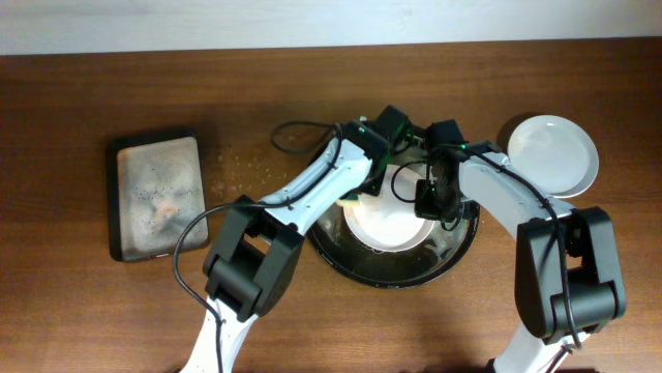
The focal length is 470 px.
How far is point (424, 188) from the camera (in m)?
0.86
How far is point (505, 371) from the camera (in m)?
0.66
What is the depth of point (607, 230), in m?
0.48
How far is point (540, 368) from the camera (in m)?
0.59
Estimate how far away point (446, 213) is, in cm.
83.8
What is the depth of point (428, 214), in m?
0.84
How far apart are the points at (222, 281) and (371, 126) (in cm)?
33.2
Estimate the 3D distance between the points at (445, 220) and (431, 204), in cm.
4.0
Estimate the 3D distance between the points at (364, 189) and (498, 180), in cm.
29.0
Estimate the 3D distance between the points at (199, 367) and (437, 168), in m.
0.44
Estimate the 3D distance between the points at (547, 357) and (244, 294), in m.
0.37
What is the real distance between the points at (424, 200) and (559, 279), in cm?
37.8
